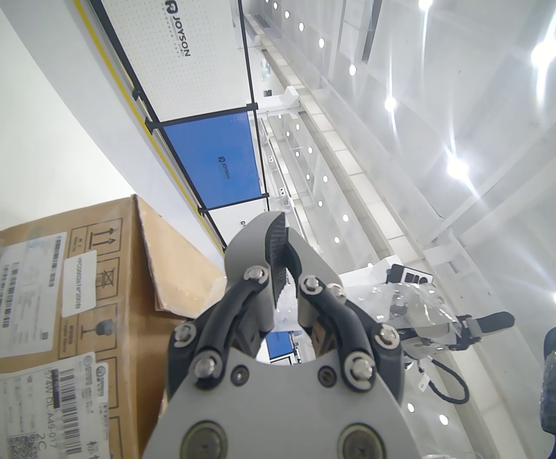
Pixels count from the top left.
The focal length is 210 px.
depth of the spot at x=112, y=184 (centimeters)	39.9
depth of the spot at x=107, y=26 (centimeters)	140.5
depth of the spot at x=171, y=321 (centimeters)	19.6
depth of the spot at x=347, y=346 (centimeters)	6.5
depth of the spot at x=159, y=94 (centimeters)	190.3
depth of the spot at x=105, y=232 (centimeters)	17.4
